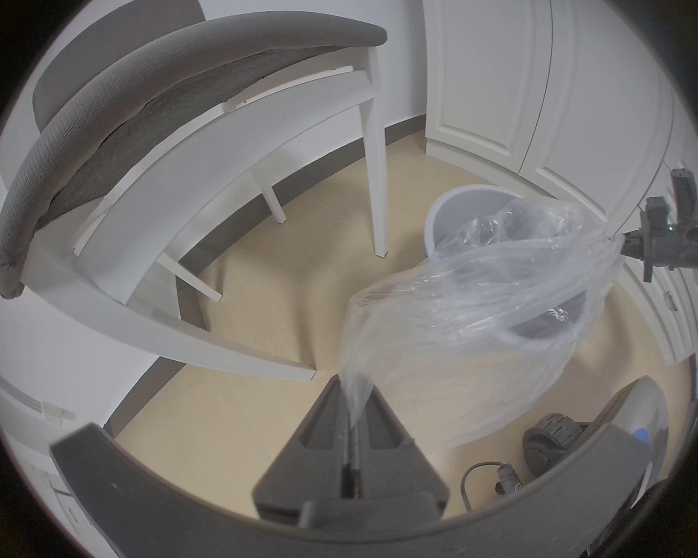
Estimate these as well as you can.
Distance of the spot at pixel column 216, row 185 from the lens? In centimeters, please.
Looking through the camera, the spot at pixel column 216, row 185 is about 9.3 cm away.
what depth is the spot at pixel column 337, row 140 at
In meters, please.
The estimated depth of the spot at pixel column 337, row 140 from the camera is 0.638 m.
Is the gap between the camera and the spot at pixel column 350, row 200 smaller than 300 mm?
no
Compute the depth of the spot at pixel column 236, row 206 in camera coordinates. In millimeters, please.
The spot at pixel column 236, row 206 sits 542 mm from the camera.
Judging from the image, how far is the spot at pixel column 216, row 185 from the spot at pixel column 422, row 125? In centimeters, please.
distance from the spot at pixel column 216, row 185 to the spot at pixel column 422, row 125 is roughly 123.5 cm
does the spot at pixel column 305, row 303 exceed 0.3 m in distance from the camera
yes
